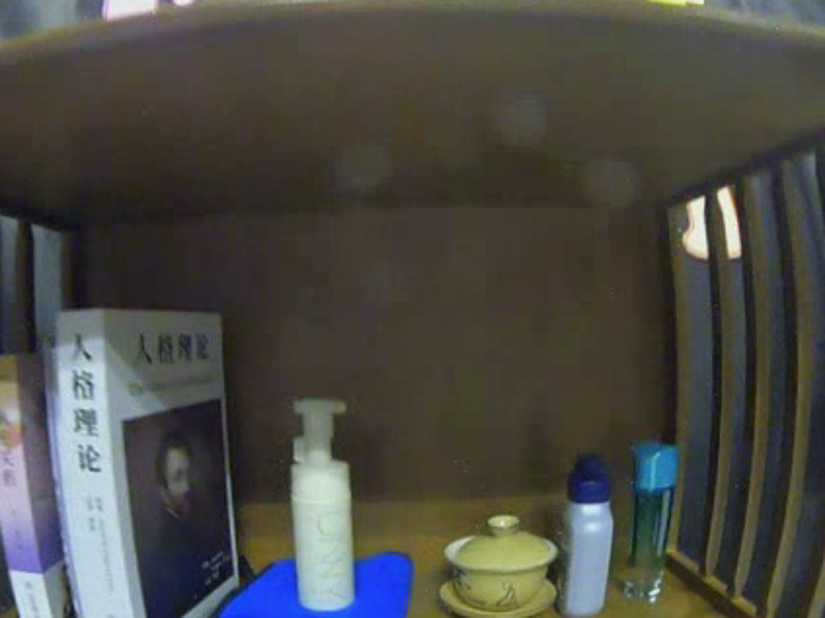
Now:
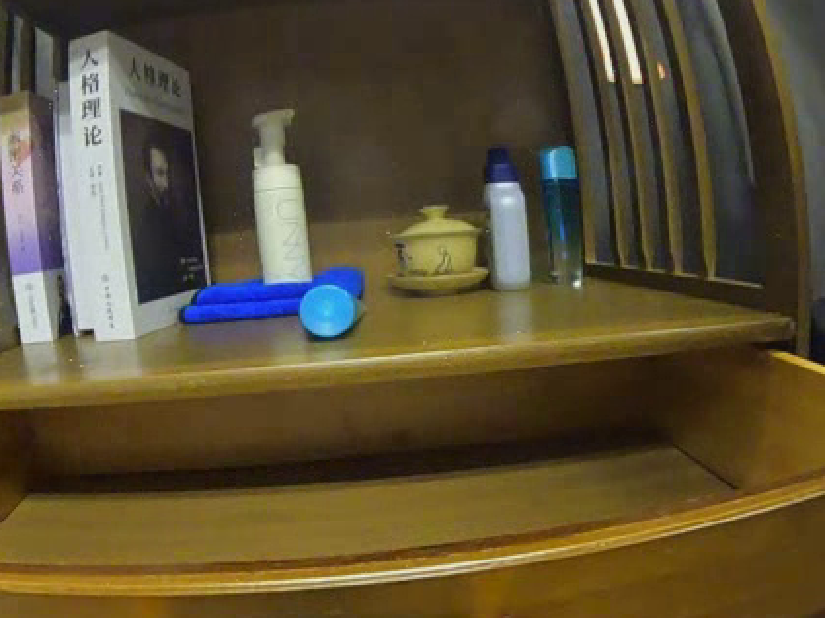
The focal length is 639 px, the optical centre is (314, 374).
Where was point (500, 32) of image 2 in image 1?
[603, 258]
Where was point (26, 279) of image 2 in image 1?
[25, 577]
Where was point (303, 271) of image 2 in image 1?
[343, 590]
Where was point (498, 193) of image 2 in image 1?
[582, 517]
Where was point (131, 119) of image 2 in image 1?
[138, 424]
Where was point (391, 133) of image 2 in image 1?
[462, 392]
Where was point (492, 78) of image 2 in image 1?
[588, 322]
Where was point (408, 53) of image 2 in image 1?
[491, 287]
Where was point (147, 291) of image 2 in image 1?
out of view
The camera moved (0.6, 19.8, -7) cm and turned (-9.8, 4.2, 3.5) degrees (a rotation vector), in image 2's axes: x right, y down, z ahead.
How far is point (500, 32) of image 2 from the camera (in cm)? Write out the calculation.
In image 1: (603, 258)
Lens distortion: too large to triangulate
Estimated depth ≈ 55.7 cm
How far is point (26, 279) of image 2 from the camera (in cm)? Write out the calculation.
In image 1: (25, 577)
Lens distortion: too large to triangulate
Estimated depth ≈ 47.6 cm
